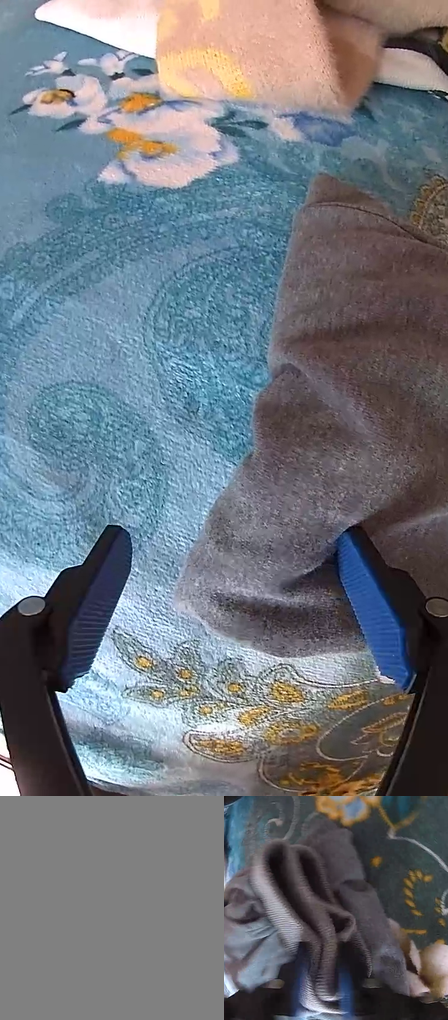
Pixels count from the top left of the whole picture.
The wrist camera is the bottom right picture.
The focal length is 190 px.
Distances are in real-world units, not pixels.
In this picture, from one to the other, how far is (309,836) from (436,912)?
11.6 cm

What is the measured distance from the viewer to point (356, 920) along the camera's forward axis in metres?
0.12

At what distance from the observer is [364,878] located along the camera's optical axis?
0.446ft

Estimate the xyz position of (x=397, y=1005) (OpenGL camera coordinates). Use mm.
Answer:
(25, -40, -68)

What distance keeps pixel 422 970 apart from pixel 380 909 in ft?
0.18

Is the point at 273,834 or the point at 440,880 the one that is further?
the point at 273,834

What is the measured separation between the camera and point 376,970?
11.9cm

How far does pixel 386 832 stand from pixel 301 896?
0.07m

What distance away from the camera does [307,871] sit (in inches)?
4.84

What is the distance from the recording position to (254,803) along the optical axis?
20.8 centimetres

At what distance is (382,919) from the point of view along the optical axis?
4.96 inches

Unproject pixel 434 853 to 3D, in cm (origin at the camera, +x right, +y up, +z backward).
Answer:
(6.1, 3.2, -10.2)

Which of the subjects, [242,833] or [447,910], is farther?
[242,833]

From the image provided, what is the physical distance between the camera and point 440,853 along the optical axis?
10.0 cm

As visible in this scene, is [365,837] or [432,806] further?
[365,837]

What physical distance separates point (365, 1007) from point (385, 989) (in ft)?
0.04

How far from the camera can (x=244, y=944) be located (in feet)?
0.40
